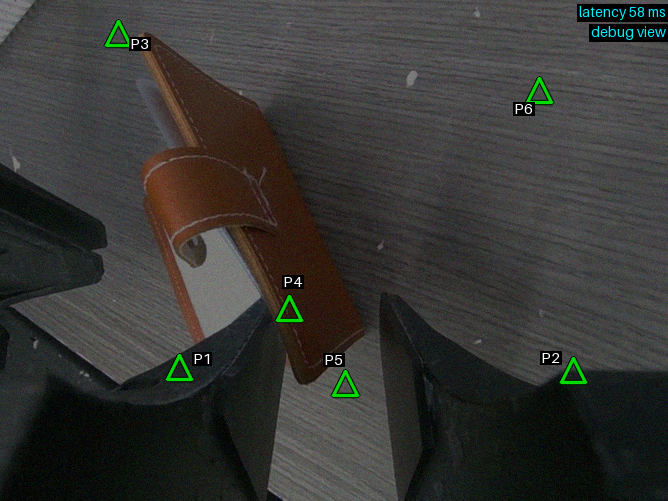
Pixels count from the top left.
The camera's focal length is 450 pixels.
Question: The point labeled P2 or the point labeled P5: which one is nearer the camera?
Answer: Closer: the point labeled P2

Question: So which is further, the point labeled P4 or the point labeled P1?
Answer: The point labeled P4 sits farther back.

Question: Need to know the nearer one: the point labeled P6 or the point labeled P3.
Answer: It's the point labeled P6.

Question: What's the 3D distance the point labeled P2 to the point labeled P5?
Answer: About 85 mm, straight-line.

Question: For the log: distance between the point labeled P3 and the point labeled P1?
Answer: roughly 225 mm

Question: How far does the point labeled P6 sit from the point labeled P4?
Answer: Estimated: 104 mm.

